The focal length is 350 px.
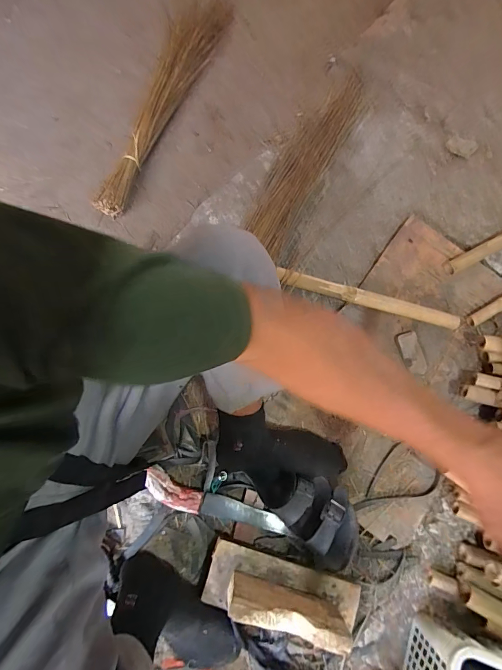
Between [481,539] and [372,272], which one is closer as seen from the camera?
[481,539]

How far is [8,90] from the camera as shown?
894mm

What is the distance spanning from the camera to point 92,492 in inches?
19.13

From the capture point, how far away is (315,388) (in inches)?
12.44

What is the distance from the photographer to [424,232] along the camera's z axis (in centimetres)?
83.8

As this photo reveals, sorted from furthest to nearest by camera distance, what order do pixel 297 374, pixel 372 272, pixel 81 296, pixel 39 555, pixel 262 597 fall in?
pixel 372 272
pixel 262 597
pixel 39 555
pixel 297 374
pixel 81 296

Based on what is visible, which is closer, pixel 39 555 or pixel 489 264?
pixel 39 555

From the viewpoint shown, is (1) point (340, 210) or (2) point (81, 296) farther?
(1) point (340, 210)

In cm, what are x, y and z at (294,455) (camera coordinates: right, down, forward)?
(8.1, 21.1, 63.3)

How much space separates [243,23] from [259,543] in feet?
4.333

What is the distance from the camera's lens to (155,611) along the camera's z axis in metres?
0.591

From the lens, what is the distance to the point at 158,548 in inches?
26.54

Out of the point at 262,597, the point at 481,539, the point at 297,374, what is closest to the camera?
the point at 297,374

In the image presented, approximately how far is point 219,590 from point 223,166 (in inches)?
36.38

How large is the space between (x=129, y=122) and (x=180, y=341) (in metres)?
0.945

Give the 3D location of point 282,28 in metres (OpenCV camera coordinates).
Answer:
(0.095, -0.890, 0.975)

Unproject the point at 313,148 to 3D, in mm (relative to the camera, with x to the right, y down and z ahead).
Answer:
(165, -486, 880)

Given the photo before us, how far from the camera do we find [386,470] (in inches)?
27.80

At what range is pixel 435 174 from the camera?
2.912 ft

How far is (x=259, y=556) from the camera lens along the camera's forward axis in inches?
25.55

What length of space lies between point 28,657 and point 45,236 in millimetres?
390

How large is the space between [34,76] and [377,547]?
1386 mm

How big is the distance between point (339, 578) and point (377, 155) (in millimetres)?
965
